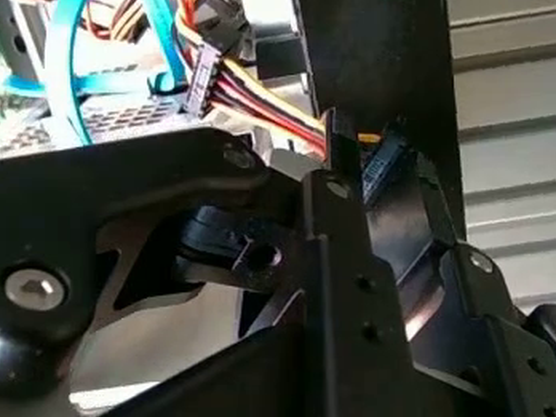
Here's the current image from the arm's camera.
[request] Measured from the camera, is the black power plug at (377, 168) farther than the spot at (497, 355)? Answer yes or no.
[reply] Yes.
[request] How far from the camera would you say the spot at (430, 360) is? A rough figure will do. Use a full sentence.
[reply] The z-distance from the camera to the spot at (430, 360) is 112 mm.
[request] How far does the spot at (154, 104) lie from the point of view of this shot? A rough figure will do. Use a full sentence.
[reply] In this image, the depth of the spot at (154, 104) is roughly 238 mm.
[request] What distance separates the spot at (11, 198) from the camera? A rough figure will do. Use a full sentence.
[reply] Looking through the camera, the spot at (11, 198) is about 86 mm away.
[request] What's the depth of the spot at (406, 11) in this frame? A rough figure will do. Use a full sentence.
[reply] Relative to the camera, the spot at (406, 11) sits at a depth of 149 mm.
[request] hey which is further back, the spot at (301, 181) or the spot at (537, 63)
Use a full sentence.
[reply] Checking the spot at (301, 181) against the spot at (537, 63), the farther from the camera turns out to be the spot at (537, 63).
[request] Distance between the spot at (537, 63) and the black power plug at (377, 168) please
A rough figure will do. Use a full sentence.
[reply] The distance of the spot at (537, 63) from the black power plug at (377, 168) is about 218 mm.
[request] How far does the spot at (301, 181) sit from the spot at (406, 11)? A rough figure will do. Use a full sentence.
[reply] As the crow flies, the spot at (406, 11) to the spot at (301, 181) is 54 mm.
